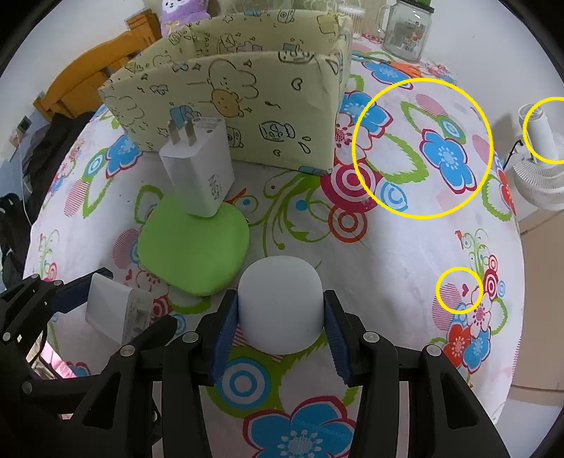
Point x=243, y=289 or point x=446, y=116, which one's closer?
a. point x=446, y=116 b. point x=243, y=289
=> b
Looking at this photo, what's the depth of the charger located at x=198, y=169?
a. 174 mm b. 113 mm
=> b
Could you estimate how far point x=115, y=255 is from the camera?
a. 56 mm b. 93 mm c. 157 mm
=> c
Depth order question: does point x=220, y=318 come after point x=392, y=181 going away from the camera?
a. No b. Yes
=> a
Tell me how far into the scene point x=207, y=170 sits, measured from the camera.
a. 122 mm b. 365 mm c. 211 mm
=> a
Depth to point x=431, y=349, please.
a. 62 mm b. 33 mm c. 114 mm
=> a
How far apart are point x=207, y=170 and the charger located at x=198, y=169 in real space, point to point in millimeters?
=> 9 mm.
